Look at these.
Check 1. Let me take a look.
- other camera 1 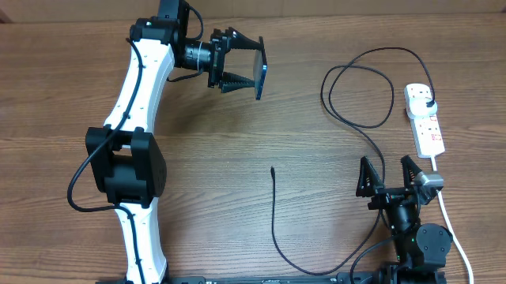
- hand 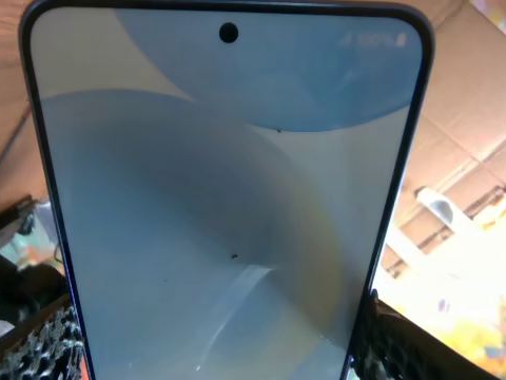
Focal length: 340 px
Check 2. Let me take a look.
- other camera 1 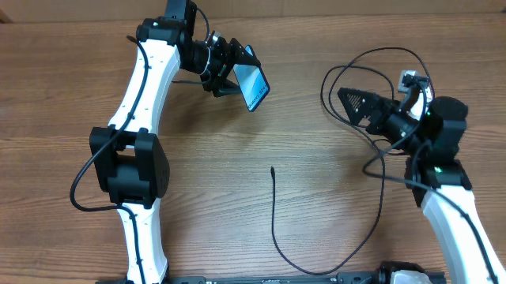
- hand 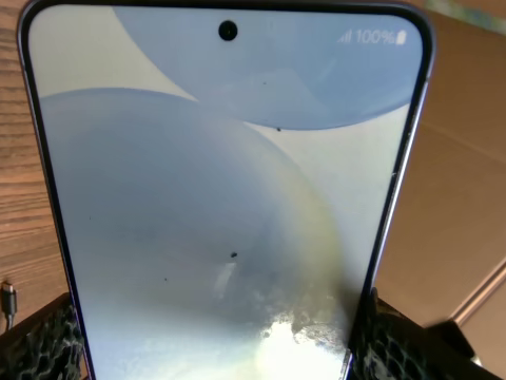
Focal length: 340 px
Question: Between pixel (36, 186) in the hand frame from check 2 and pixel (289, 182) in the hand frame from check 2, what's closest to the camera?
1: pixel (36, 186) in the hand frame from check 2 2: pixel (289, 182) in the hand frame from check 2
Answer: 2: pixel (289, 182) in the hand frame from check 2

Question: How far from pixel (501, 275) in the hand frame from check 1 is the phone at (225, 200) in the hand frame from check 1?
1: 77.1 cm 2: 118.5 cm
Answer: 2: 118.5 cm

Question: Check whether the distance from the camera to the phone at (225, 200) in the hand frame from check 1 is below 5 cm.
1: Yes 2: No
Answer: 2: No

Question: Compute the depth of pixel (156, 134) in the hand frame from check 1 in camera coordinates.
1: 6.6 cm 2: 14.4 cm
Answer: 1: 6.6 cm

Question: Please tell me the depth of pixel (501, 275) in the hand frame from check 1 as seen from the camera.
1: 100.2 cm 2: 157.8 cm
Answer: 1: 100.2 cm

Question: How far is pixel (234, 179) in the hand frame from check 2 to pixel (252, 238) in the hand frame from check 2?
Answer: 1.5 cm

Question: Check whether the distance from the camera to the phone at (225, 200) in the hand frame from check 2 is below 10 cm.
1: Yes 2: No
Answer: 1: Yes

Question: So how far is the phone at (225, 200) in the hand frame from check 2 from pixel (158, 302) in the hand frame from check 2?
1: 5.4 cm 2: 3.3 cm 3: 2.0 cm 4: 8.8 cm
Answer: 2: 3.3 cm

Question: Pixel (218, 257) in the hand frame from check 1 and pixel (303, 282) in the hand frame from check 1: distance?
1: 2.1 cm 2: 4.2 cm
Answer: 1: 2.1 cm

